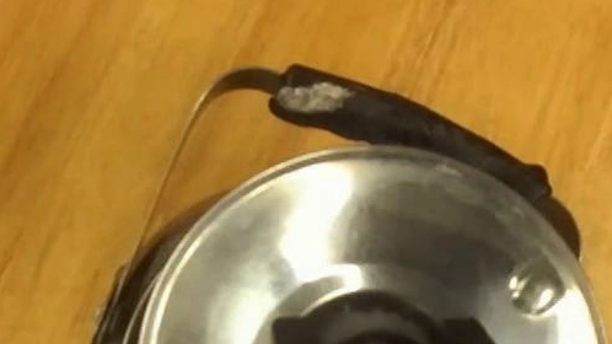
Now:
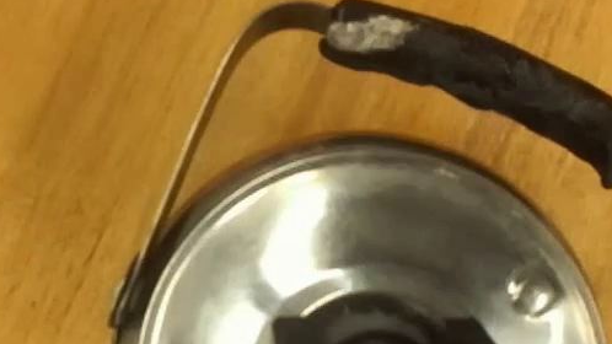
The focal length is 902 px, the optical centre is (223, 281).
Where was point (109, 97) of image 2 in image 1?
[14, 144]
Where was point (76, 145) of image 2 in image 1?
out of view
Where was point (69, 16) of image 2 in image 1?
out of view
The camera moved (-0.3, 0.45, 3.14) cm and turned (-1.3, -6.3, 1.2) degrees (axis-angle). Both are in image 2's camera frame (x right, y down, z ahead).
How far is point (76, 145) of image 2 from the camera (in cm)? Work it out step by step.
Match in image 1: out of view, so can't triangulate
Estimated depth ≈ 26.5 cm
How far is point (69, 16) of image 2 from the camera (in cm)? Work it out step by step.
Match in image 1: out of view, so can't triangulate
Estimated depth ≈ 26.4 cm
